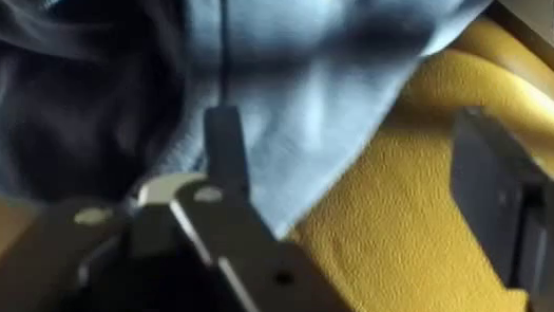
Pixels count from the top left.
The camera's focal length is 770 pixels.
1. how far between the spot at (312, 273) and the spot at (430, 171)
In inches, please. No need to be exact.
13 in
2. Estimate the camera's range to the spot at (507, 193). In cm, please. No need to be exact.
15 cm
